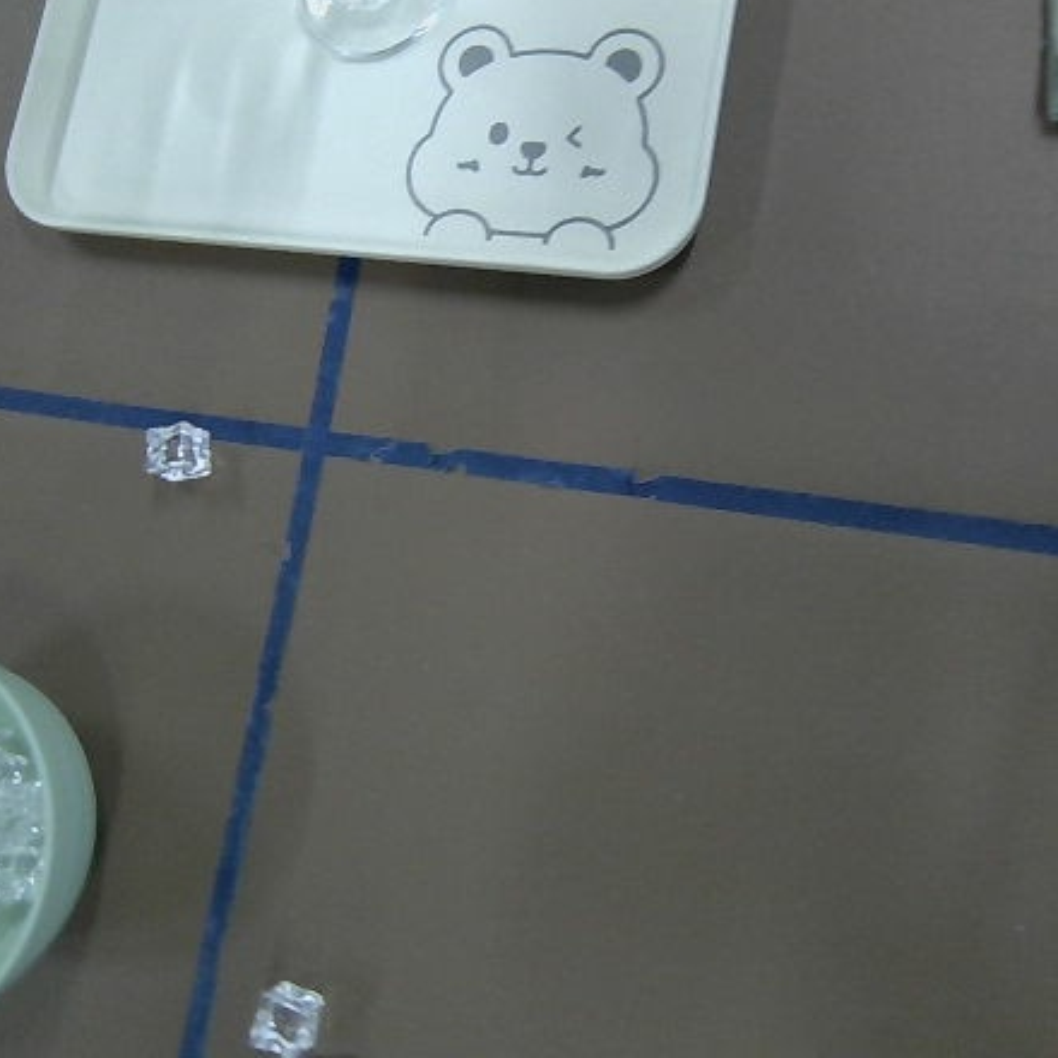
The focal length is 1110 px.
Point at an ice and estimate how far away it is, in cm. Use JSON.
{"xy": [176, 446], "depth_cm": 44.8}
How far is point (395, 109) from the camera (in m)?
0.454
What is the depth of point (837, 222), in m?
0.404
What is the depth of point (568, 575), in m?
0.405
